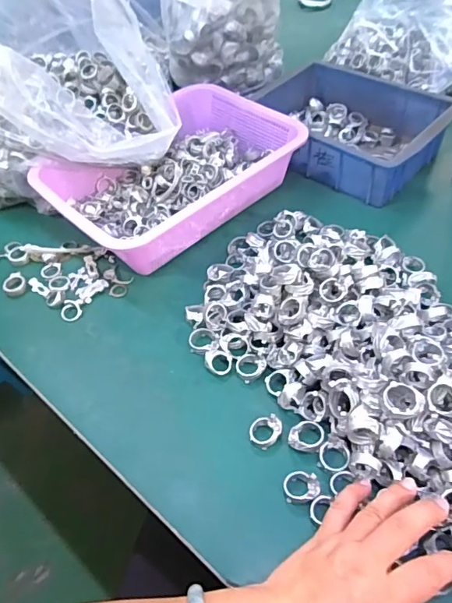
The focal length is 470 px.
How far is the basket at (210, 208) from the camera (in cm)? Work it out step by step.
Edges: (28, 183), (306, 129)
Actual size ≈ 36.5 cm
Size in the image = √((306 - 28)² + (183 - 129)²) = 283 px
Distance from the camera = focal length × actual size / size in the image = 470 × 36.5 / 283 = 60.6 cm
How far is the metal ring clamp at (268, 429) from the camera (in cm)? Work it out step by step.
Edges: (265, 416), (265, 449)
Actual size ≈ 2.9 cm
Size in the image = 449 - 416 = 33 px
Distance from the camera = focal length × actual size / size in the image = 470 × 2.9 / 33 = 41.3 cm
